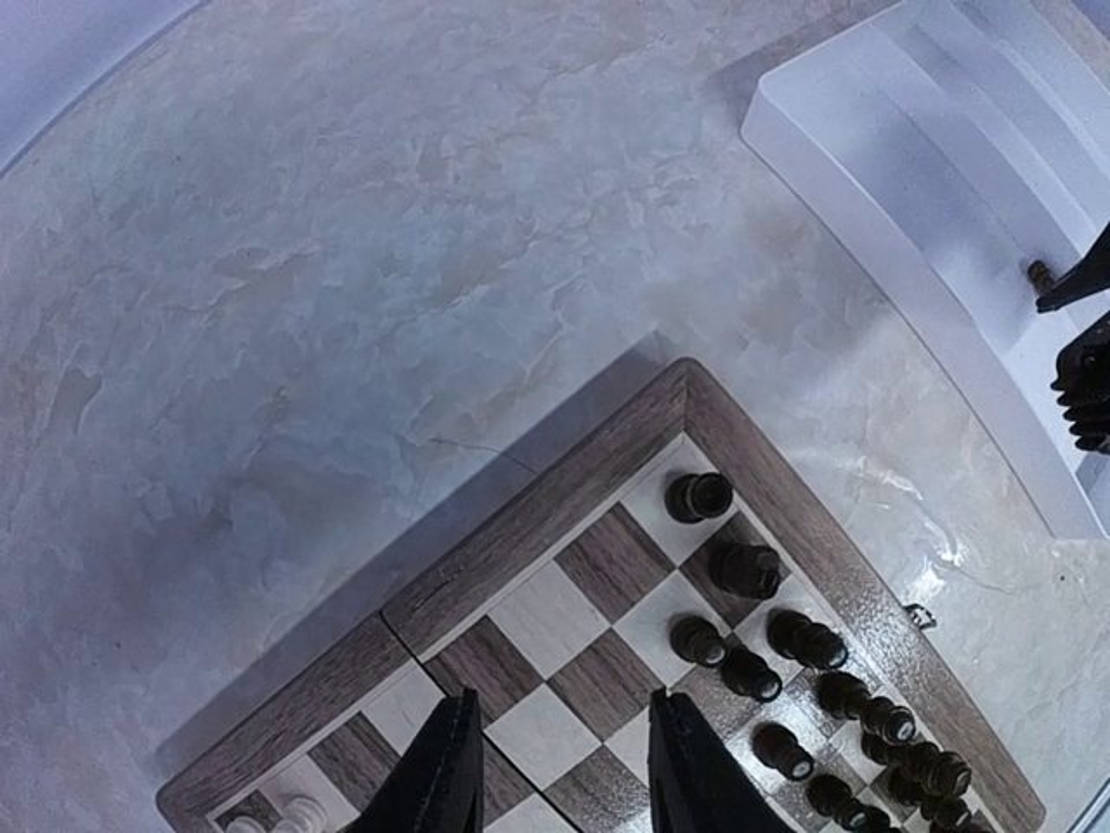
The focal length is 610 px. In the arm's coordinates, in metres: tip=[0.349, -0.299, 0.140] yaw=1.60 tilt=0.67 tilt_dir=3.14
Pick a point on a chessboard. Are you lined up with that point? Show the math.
Chessboard: at (548, 615)
Going straight down, the gripper lands at: (556, 634)
Error right in the image ≈ -0.002 m
Error up in the image ≈ 0.007 m
Image right, in the arm's axes = (cos(yaw), sin(yaw)) = (cos(1.60), sin(1.60)) = (-0.029, 1.000)
Image up, in the arm's axes = (-sin(yaw), cos(yaw)) = (-1.000, -0.029)
Move = error right × image right + error up × image up = -0.002 × (-0.029, 1.000) + 0.007 × (-1.000, -0.029) = (-0.007, -0.002) m
Goal = tip + move = (0.349, -0.299) + (-0.007, -0.002) = (0.342, -0.301) m
Distance to move = √((-0.007)² + (-0.002)²) = 0.007 m
Lined up (within 0.02 m)? 0.007 < 0.02, so yes
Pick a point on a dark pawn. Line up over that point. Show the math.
Dark pawn: at (696, 498)
Going straight down, the gripper lands at: (556, 634)
Error right in the image ≈ 0.042 m
Error up in the image ≈ 0.043 m
Image right, in the arm's axes = (cos(yaw), sin(yaw)) = (cos(1.60), sin(1.60)) = (-0.029, 1.000)
Image up, in the arm's axes = (-sin(yaw), cos(yaw)) = (-1.000, -0.029)
Move = error right × image right + error up × image up = 0.042 × (-0.029, 1.000) + 0.043 × (-1.000, -0.029) = (-0.044, 0.041) m
Goal = tip + move = (0.349, -0.299) + (-0.044, 0.041) = (0.305, -0.258) m
Distance to move = √((-0.044)² + 0.041²) = 0.060 m
Already lined up (within 0.02 m)? 0.060 ≥ 0.02, so no
